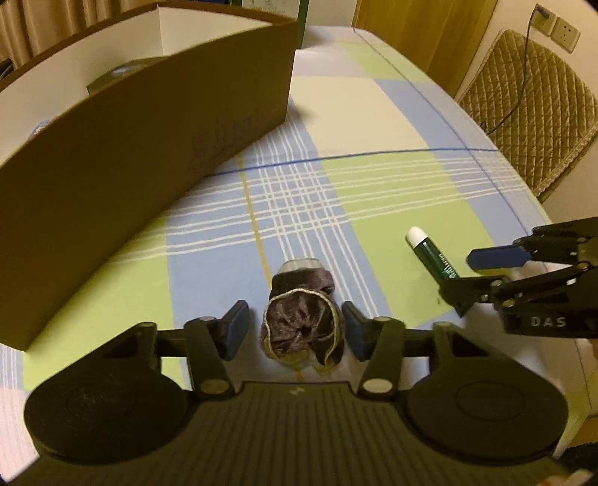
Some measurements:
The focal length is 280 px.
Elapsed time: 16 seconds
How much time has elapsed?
16 seconds have elapsed.

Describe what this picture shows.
A black robotic gripper holds its fingers around a small dark fabric item on a table with a checked cloth, while a second gripper on the right is at a green tube with a white cap.

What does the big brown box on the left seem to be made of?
It seems to be made of cardboard.

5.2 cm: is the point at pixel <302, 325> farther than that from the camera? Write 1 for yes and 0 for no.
1

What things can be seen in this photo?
There are two black grippers, a small dark fabric item, a green tube with a white cap, a brown box, a checked tablecloth, a quilted chair back and wall sockets with a cable plugged in.

